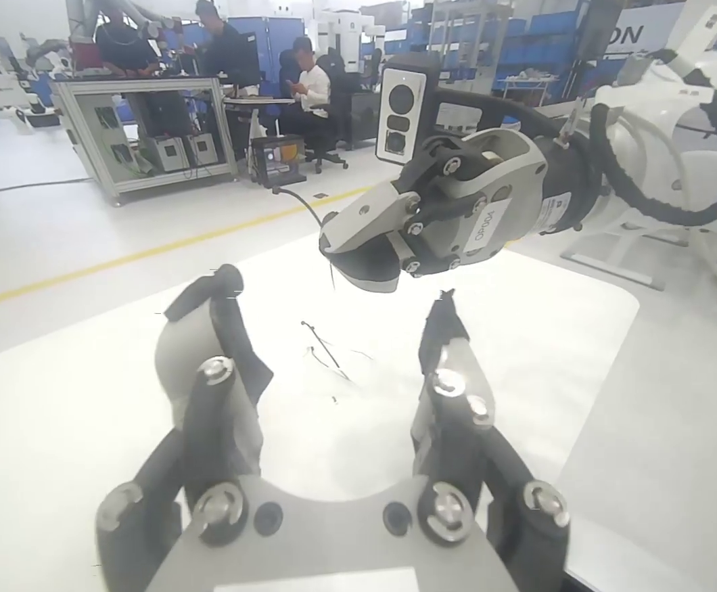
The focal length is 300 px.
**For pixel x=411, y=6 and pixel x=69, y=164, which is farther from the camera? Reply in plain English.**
Seen from the camera, of pixel x=411, y=6 and pixel x=69, y=164 the further one is pixel x=411, y=6.

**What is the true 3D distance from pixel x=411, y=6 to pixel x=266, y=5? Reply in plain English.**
The distance from pixel x=411, y=6 to pixel x=266, y=5 is 245 centimetres.

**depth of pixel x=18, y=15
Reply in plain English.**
The distance between the lens and pixel x=18, y=15 is 433 centimetres.

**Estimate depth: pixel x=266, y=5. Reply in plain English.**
The camera is separated from pixel x=266, y=5 by 489 centimetres.

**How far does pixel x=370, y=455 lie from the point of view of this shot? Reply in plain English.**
Relative to the camera, pixel x=370, y=455 sits at a depth of 30 centimetres.

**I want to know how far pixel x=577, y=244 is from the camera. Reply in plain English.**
The camera depth at pixel x=577, y=244 is 215 centimetres.

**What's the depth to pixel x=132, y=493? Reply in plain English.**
From the lens, pixel x=132, y=493 is about 6 centimetres away.

